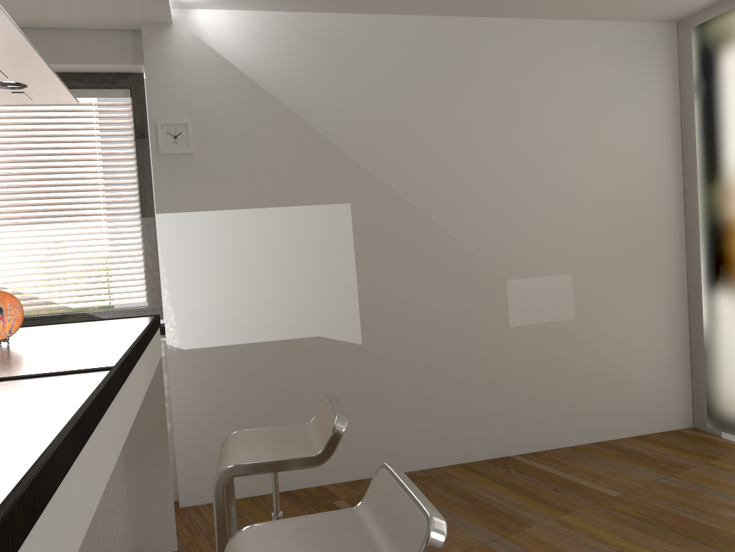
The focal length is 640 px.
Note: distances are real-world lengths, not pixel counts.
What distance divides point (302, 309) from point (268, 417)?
2.13 ft

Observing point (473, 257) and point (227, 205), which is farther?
point (473, 257)

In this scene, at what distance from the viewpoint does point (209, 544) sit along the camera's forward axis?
10.1 feet

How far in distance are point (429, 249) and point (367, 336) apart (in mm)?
655

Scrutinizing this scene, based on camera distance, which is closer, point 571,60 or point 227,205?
point 227,205

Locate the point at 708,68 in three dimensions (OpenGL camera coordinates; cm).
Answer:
(215, 130, -401)

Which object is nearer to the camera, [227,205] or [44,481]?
[44,481]

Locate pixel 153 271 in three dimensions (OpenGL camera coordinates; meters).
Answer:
(-1.26, 0.03, -3.74)

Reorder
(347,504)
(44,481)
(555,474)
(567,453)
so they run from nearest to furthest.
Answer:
1. (44,481)
2. (347,504)
3. (555,474)
4. (567,453)

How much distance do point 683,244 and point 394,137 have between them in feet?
7.06

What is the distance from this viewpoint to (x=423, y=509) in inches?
51.1

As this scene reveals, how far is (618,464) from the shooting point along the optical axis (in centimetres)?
379

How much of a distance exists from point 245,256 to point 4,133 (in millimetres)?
11490

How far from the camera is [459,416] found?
397cm

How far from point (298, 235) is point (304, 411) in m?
1.03

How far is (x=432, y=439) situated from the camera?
393 centimetres

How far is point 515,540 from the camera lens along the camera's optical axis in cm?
293

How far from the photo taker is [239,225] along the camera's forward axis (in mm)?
3599

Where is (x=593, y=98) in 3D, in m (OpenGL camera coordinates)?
(1.47, 1.15, -4.14)

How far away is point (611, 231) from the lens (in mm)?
4196

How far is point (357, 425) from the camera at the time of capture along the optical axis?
150 inches

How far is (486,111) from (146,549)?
10.1 ft

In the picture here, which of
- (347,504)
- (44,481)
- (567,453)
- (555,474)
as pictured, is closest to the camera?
(44,481)
